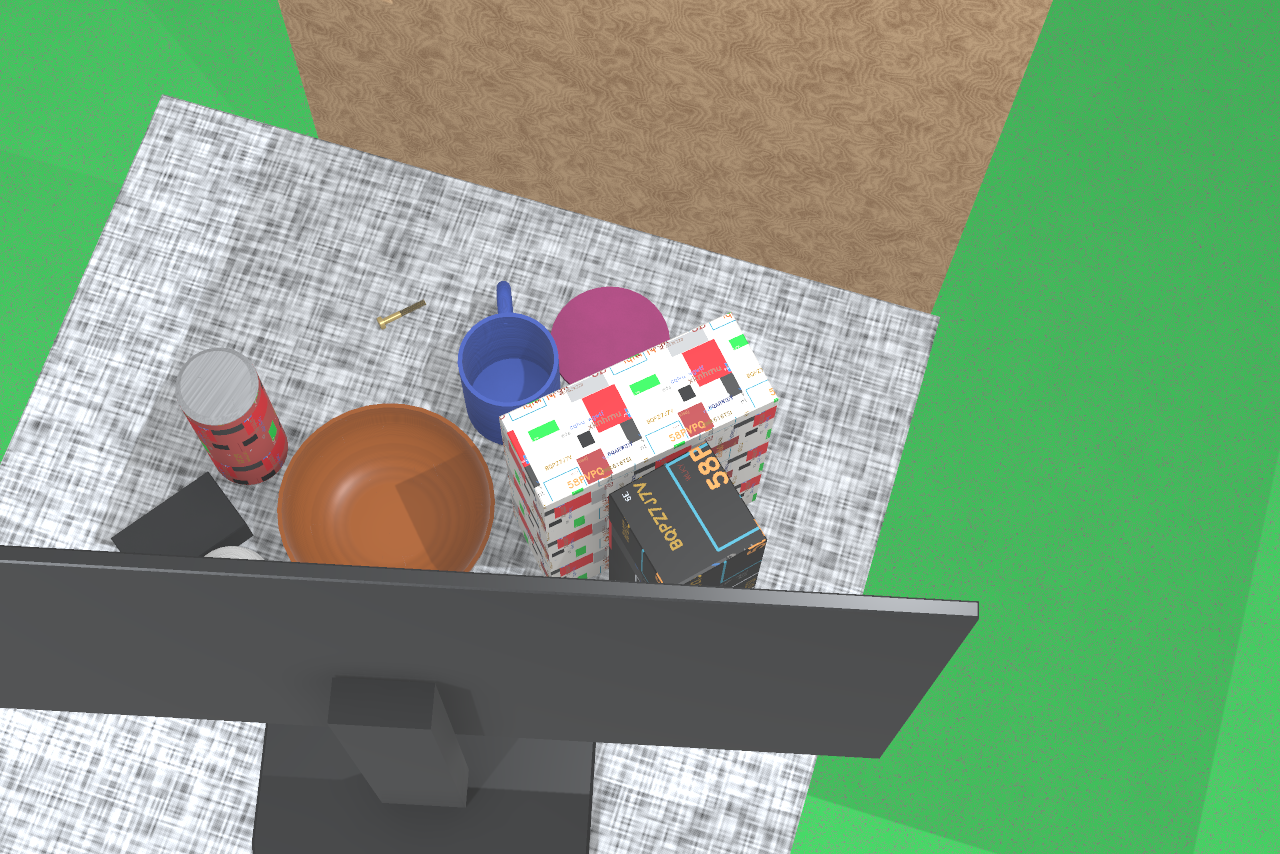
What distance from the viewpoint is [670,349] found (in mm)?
1218

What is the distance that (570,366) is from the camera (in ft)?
4.693

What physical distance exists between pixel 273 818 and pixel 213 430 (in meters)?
0.257

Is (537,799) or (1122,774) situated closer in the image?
(537,799)

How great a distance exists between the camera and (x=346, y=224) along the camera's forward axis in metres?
1.469

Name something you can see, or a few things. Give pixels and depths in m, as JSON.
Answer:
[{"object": "bowl", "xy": [387, 493], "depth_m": 1.397}, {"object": "block", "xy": [187, 523], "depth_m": 1.362}]

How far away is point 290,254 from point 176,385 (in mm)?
205

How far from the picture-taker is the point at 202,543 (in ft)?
4.454

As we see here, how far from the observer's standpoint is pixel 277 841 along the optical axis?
131.1cm

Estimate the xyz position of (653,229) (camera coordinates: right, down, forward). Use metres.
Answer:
(0.013, -0.190, 1.935)

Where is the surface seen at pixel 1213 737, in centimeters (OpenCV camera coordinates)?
(58.9, 31.9, 206.7)

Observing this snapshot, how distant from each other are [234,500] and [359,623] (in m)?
0.464

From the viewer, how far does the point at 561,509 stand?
47.46 inches

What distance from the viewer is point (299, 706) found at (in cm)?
116.4

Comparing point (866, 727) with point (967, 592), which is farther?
point (967, 592)

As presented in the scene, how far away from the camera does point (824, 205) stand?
5.839 ft

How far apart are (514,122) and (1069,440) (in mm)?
738

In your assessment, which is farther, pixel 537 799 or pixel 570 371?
pixel 570 371
